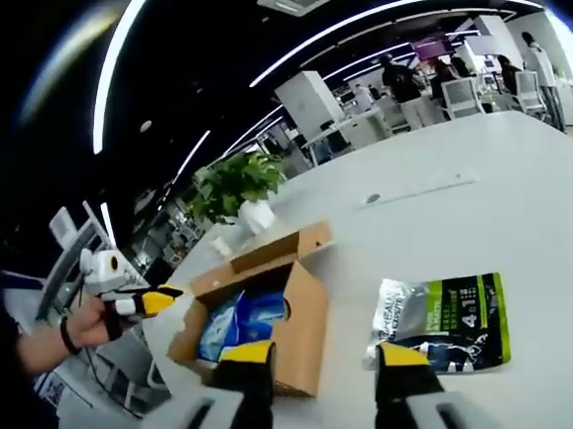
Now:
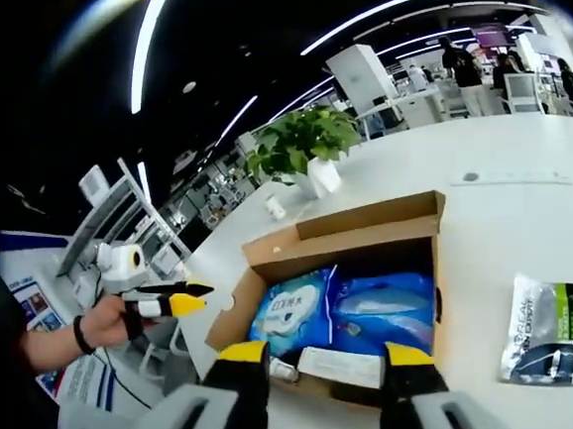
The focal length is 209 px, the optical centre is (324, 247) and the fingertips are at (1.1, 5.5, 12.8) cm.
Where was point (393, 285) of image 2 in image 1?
[278, 300]
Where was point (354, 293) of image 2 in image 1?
[256, 309]
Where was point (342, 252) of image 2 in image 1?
[244, 280]
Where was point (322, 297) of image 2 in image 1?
[234, 313]
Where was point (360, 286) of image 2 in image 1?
[260, 303]
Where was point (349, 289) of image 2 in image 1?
[253, 306]
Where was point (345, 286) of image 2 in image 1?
[251, 304]
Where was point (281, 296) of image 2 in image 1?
[217, 318]
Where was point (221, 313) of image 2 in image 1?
[177, 333]
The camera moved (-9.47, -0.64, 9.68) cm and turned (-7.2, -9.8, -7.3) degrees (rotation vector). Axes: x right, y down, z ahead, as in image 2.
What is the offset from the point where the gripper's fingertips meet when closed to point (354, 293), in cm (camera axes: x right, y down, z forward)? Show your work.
In image 1: (256, 309)
Lens distortion: too large to triangulate
Estimated depth ≈ 21.8 cm
Right of the camera ≈ 3.2 cm
Down from the camera ≈ 5.0 cm
Offset = (right, down, depth) − fingertips = (3.2, 5.0, 21.8) − (1.1, 5.5, 12.8) = (2.1, -0.5, 9.0) cm
Between the fingers? no
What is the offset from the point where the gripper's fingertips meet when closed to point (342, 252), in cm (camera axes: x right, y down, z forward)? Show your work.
In image 1: (244, 280)
Lens distortion: too large to triangulate
Estimated depth ≈ 23.9 cm
Right of the camera = (x − centre x) × depth ÷ focal length = (342 − 324) × 23.9 ÷ 209 = 2.1 cm
Down from the camera = (y − centre y) × depth ÷ focal length = (252 − 247) × 23.9 ÷ 209 = 0.6 cm
Offset = (right, down, depth) − fingertips = (2.1, 0.6, 23.9) − (1.1, 5.5, 12.8) = (1.0, -4.9, 11.1) cm
Between the fingers? no
